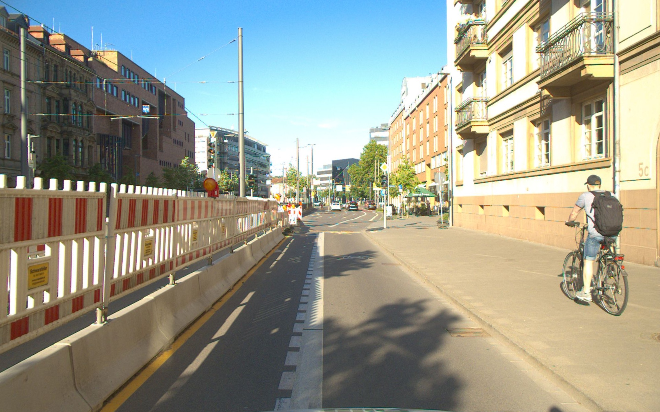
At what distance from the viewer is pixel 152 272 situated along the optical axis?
5.80 metres

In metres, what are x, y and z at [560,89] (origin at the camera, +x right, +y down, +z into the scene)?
(6.31, -3.02, 15.54)

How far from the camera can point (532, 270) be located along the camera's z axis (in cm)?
1166

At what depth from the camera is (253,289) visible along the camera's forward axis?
968cm

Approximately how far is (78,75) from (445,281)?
206 feet

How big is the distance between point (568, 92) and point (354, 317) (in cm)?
1155

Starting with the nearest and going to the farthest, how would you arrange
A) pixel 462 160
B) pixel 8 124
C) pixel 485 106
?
pixel 485 106 < pixel 462 160 < pixel 8 124

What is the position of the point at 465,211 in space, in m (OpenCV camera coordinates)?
(6.79, 0.44, 28.86)

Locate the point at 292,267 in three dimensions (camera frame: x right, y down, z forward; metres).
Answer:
(-1.01, 1.47, 13.07)

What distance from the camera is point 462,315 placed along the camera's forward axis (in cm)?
793

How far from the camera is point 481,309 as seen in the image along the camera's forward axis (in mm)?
7815

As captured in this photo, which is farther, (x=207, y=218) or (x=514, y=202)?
(x=514, y=202)

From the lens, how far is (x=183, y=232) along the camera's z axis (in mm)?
7155

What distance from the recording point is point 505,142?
23.0 metres

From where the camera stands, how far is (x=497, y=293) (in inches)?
357

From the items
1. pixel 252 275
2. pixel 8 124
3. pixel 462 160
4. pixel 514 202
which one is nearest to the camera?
pixel 252 275

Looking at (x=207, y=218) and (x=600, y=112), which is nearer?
(x=207, y=218)

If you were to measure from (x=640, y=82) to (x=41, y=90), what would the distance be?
56598mm

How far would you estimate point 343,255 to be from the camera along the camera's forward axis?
16410mm

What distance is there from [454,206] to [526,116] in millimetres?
12185

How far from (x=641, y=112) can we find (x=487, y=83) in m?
12.4

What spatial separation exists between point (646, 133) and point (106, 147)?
68.0m

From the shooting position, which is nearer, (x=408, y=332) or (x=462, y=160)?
(x=408, y=332)
